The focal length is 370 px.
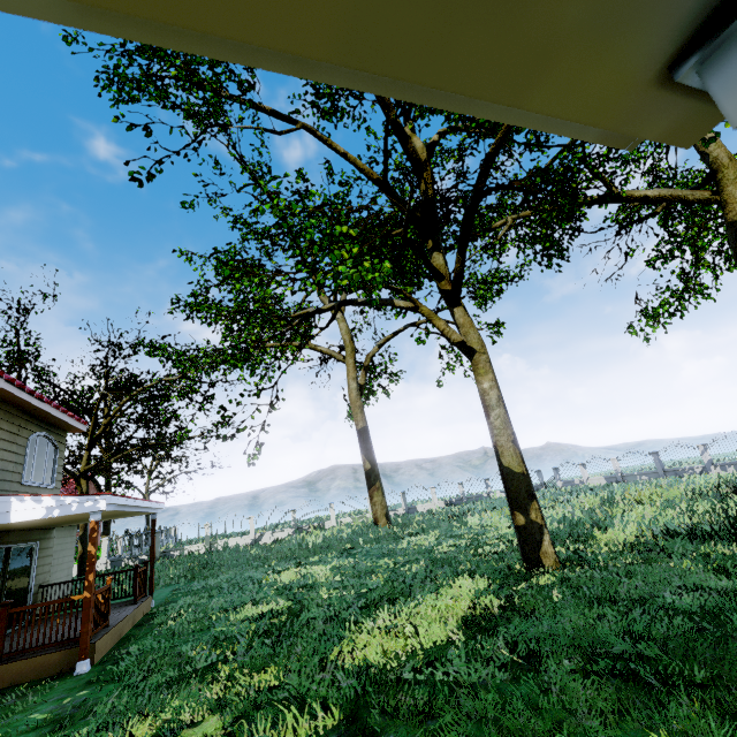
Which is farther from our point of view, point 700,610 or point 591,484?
point 591,484

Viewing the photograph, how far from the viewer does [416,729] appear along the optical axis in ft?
12.2

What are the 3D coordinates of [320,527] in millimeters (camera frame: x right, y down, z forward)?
(-3891, 12984, 30000)

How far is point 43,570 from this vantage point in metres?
11.3

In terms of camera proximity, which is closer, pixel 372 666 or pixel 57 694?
pixel 372 666

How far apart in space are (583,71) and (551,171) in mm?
14321

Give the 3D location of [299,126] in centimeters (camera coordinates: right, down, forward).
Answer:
(-235, -832, 1264)

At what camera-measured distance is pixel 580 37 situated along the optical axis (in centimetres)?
55

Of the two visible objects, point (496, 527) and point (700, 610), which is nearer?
point (700, 610)

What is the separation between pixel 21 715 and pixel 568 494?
27.0m

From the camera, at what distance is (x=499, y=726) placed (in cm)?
362

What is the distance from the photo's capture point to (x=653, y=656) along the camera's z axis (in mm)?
4375

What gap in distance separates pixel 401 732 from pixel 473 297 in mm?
30491

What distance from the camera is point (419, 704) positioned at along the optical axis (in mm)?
4121

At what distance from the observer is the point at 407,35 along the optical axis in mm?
509

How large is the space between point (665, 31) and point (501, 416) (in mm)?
10456

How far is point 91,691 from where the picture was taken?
603 centimetres

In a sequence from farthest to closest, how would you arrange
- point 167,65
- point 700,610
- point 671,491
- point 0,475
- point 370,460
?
point 370,460 → point 671,491 → point 167,65 → point 0,475 → point 700,610

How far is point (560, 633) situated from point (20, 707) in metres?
8.25

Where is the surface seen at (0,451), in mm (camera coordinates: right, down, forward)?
(-9532, 2163, 9547)

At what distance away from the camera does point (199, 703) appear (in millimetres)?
4742

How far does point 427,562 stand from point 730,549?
23.0 ft

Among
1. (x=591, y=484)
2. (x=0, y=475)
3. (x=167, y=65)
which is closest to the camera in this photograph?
(x=0, y=475)
